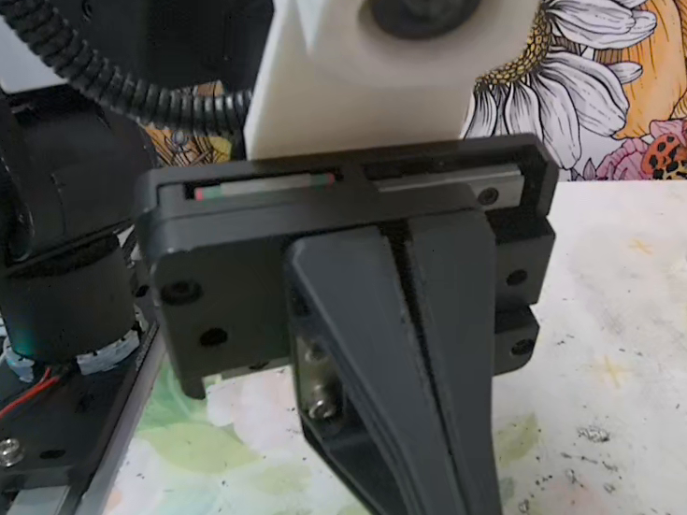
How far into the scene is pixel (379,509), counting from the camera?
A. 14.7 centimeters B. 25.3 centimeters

A

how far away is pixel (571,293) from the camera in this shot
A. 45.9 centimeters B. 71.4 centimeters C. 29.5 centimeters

A

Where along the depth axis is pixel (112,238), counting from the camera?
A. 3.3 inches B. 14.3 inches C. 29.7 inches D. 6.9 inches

B

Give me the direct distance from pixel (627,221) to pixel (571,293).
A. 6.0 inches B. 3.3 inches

A

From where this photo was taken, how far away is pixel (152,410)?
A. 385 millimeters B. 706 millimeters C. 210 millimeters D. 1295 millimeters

A

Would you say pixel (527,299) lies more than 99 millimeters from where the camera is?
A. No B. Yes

B

